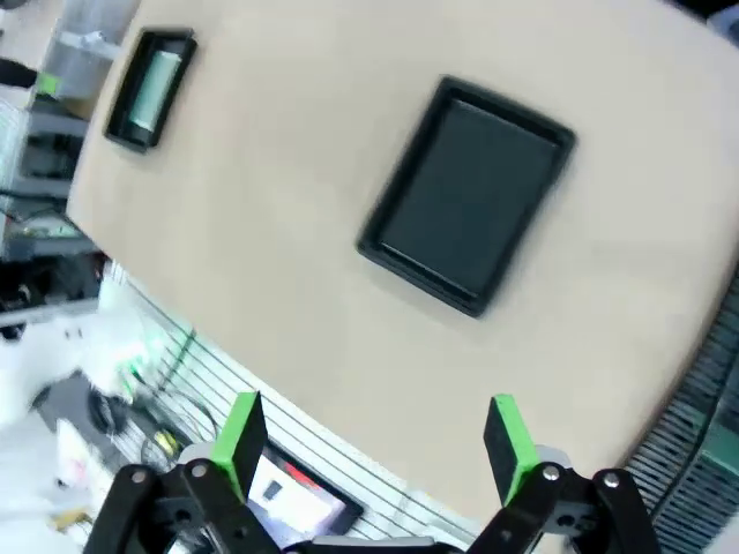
> I need to know: is the surface at (49,136) nearer the camera than the surface at (191,331) is?
nope
> More than 60 centimeters between the camera and the surface at (166,343)?
yep
> distance camera the surface at (457,354)
Use a full sentence.
The surface at (457,354) has a depth from the camera of 39.6 centimeters.
